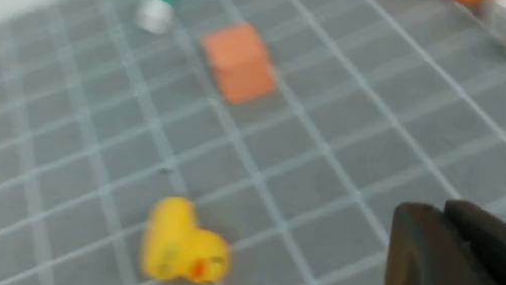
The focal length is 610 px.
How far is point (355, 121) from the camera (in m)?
0.416
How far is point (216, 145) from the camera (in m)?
0.429
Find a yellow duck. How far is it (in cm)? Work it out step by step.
Position in the image: (179, 243)
Edge pixels: (183, 278), (191, 202)
Size in pixels = √((191 − 183)² + (278 − 202)²) = 76 px
True size ≈ 4.4 cm
Depth = focal length × true size ÷ size in pixels = 610 × 4.4 ÷ 76 = 35.3 cm
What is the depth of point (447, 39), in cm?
44.4
